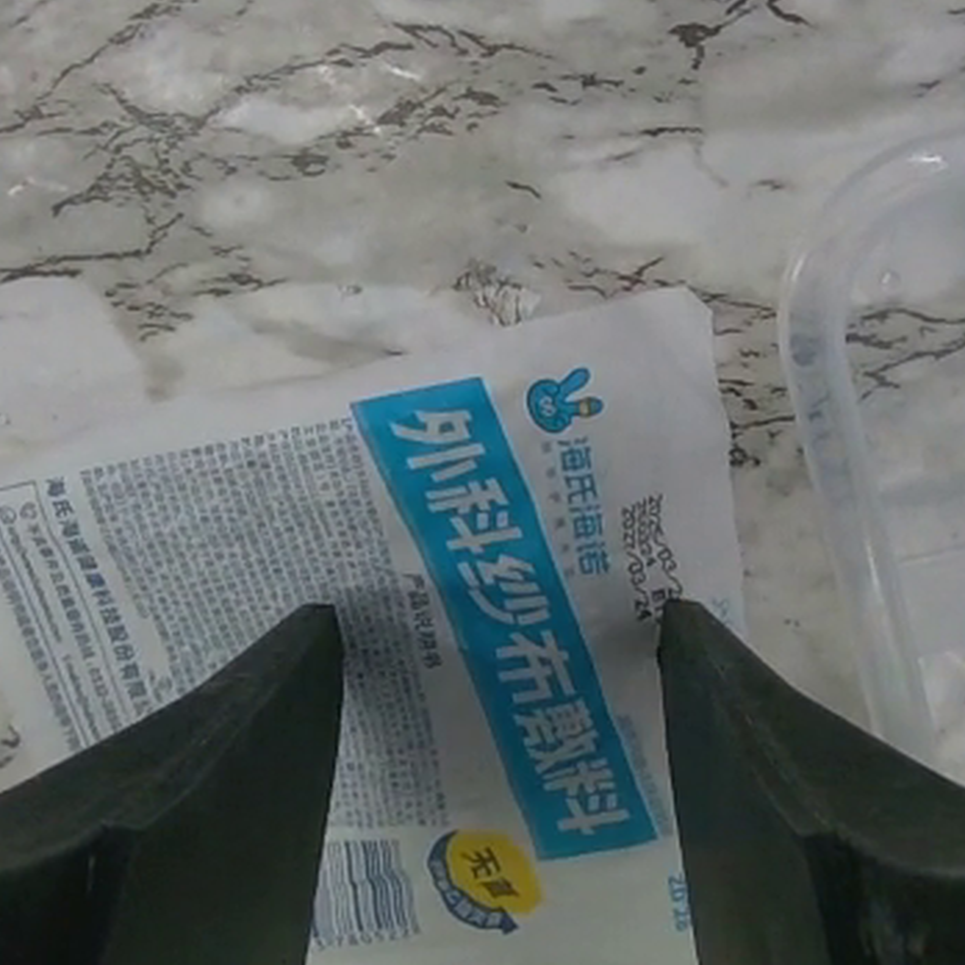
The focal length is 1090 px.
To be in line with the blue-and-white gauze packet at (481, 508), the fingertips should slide 0.2 cm left.
